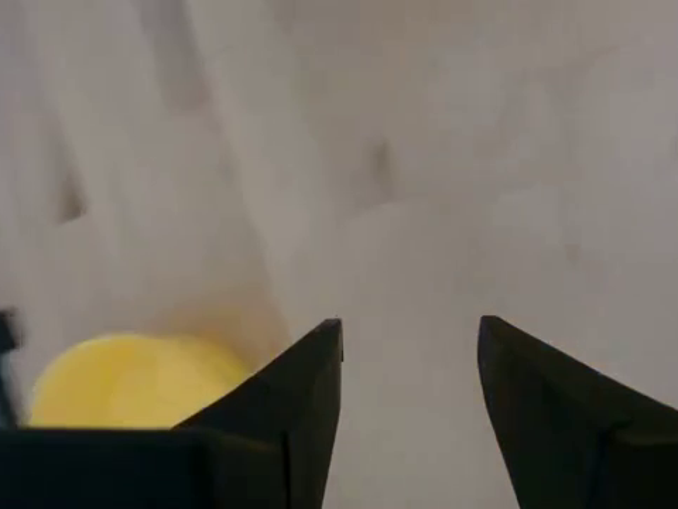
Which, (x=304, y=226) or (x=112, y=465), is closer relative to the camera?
(x=112, y=465)

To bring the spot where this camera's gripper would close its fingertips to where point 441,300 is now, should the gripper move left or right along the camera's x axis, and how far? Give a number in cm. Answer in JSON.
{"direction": "right", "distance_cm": 3.2}

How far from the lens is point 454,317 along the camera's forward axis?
213 millimetres

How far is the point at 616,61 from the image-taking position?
184 millimetres

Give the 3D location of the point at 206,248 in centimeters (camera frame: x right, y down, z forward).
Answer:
(-6.8, -0.3, 24.0)

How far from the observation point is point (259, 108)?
0.23 metres

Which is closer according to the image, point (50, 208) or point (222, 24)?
point (222, 24)

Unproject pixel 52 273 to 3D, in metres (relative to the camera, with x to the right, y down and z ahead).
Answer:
(-0.162, 0.011, 0.267)

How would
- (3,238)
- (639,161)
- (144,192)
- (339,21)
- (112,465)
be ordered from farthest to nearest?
(3,238) > (144,192) > (339,21) > (639,161) > (112,465)

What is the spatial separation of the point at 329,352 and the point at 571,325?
156mm

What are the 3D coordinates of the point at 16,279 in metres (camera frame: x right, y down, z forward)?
(-0.187, 0.014, 0.274)

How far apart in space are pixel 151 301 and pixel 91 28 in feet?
0.48

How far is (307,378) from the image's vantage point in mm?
73

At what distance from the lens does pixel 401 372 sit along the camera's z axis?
222 millimetres

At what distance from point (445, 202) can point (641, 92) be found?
92 millimetres

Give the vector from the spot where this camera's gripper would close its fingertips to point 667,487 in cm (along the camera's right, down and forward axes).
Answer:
(1.9, 0.6, -6.1)

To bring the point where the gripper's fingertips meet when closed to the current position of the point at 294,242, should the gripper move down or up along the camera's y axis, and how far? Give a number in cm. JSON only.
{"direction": "up", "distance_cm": 2.5}

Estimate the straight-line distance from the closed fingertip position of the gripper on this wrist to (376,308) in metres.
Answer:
0.11

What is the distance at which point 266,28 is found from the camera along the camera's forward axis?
0.726 ft

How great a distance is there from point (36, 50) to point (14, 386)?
19.4 cm

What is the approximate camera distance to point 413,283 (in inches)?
8.50

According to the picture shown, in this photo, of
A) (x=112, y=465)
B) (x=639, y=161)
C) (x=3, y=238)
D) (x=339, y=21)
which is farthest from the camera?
(x=3, y=238)

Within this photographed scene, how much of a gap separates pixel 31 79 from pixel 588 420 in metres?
0.31

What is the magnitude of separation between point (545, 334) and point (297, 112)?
155mm

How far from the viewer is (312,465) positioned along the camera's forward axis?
74mm

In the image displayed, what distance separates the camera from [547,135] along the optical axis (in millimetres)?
194

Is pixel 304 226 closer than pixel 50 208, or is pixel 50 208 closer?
pixel 304 226
